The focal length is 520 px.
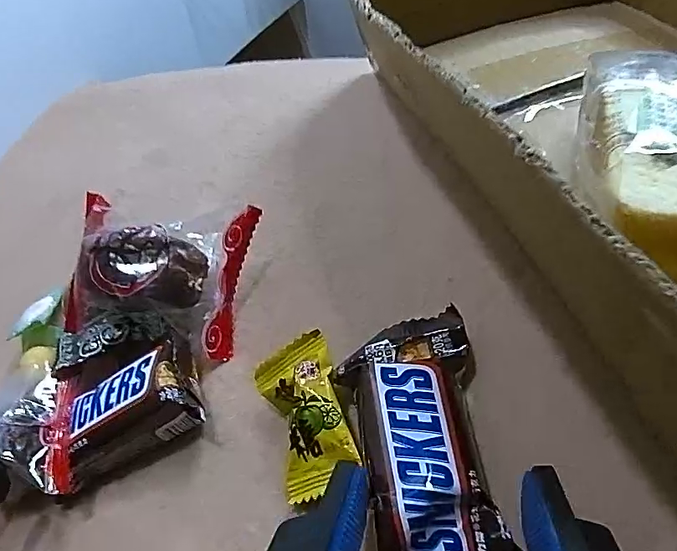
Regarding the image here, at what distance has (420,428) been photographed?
12.2 cm

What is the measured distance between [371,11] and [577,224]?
0.385 feet

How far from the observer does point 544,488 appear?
9.5 centimetres

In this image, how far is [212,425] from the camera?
16.3 centimetres

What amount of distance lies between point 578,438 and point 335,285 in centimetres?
9.6

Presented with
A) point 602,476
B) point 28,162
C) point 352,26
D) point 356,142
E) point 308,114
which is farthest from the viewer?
point 352,26

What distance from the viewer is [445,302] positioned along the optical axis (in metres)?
0.162

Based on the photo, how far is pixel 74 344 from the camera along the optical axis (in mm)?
187

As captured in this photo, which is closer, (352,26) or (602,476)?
(602,476)

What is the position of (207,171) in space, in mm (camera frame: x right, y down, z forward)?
(-67, -53, 251)

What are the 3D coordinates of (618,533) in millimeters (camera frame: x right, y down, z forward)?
(69, 64, 104)

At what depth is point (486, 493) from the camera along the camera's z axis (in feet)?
0.371

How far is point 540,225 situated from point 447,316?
0.133 feet

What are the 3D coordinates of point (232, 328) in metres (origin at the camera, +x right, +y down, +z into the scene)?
(-0.038, 0.018, 0.182)

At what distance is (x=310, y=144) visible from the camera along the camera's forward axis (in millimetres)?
235

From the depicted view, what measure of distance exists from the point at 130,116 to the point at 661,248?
0.331 m

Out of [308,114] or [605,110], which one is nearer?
[605,110]

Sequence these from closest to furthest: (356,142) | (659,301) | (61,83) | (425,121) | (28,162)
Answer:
(659,301), (425,121), (356,142), (28,162), (61,83)

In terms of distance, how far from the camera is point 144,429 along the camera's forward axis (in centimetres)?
15.7

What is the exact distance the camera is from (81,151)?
12.96 inches

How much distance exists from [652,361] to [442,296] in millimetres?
78

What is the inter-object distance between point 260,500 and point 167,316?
72 millimetres

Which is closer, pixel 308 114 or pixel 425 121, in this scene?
pixel 425 121
